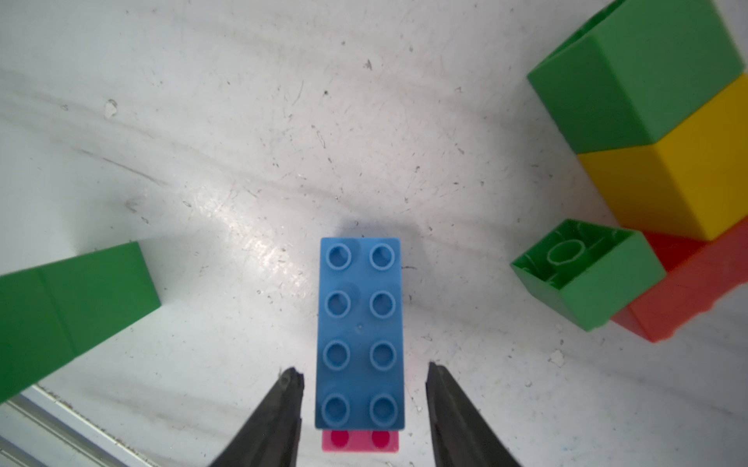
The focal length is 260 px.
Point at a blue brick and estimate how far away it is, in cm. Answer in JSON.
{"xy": [359, 333], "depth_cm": 9.2}
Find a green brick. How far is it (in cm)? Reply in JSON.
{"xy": [650, 59], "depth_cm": 7.9}
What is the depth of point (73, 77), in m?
0.109
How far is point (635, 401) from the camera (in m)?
0.135
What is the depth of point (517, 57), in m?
0.108
